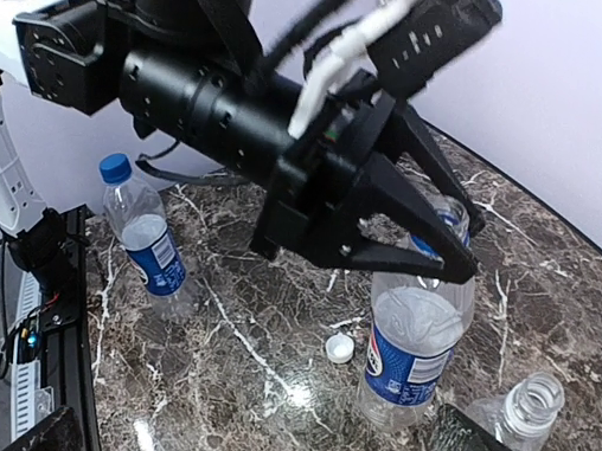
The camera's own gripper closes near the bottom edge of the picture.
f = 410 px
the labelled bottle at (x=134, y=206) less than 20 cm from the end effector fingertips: no
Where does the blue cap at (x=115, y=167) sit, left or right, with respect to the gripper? left
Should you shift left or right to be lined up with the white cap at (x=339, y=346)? right
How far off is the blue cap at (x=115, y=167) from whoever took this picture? around 36.7 cm
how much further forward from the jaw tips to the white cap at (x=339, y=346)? around 26.8 cm
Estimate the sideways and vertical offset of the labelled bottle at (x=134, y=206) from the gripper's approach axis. left by 11.9 cm / down by 6.2 cm
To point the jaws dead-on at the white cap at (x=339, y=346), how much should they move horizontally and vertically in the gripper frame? right by 9.3 cm / down by 21.4 cm
